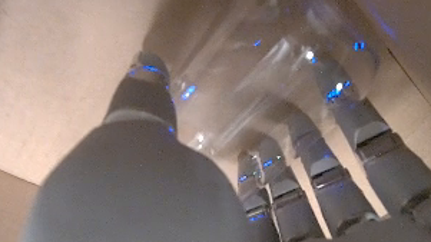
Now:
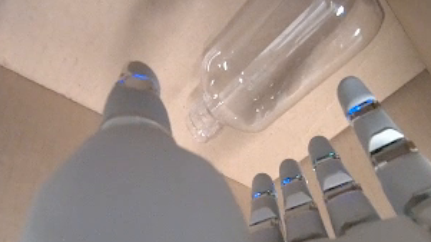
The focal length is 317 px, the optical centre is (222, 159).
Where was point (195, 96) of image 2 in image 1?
hidden
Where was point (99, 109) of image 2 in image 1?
hidden
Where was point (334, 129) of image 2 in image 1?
hidden
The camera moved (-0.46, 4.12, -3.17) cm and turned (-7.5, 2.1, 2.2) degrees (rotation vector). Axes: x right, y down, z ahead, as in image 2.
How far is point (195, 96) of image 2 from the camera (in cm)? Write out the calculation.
In image 1: hidden, so can't triangulate
Estimated depth ≈ 26.4 cm
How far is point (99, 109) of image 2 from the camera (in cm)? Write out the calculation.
In image 1: hidden, so can't triangulate
Estimated depth ≈ 26.1 cm
